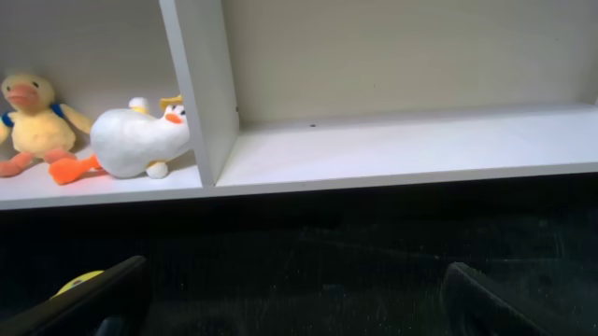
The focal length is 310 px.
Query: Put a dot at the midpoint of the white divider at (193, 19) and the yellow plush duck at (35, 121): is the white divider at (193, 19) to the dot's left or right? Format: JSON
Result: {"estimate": "right"}
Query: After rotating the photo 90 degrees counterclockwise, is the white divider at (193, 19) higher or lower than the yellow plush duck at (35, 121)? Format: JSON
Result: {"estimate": "higher"}
